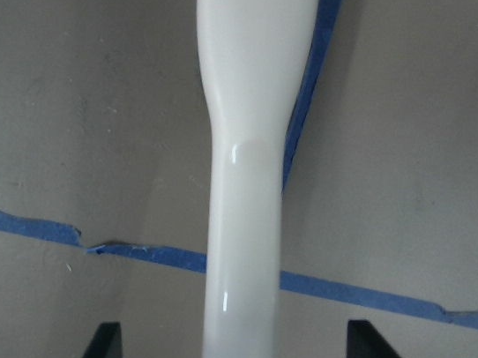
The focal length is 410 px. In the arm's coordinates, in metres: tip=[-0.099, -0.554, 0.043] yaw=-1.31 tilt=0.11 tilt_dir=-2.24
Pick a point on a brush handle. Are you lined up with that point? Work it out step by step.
Brush handle: pixel (256, 18)
Spot straight below the gripper: (233, 336)
Error right in the picture ≈ 0.005 m
Error up in the picture ≈ 0.116 m
Picture right, in the arm's axes = (cos(yaw), sin(yaw)) = (cos(-1.31), sin(-1.31)) = (0.258, -0.966)
Picture up, in the arm's axes = (-sin(yaw), cos(yaw)) = (0.966, 0.258)
Move = error right × picture right + error up × picture up = 0.005 × (0.258, -0.966) + 0.116 × (0.966, 0.258) = (0.113, 0.025) m
Goal = tip + move = (-0.099, -0.554) + (0.113, 0.025) = (0.014, -0.529) m
Distance to move = √(0.113² + 0.025²) = 0.116 m
Lined up (within 0.02 m)? 0.116 ≥ 0.02, so no
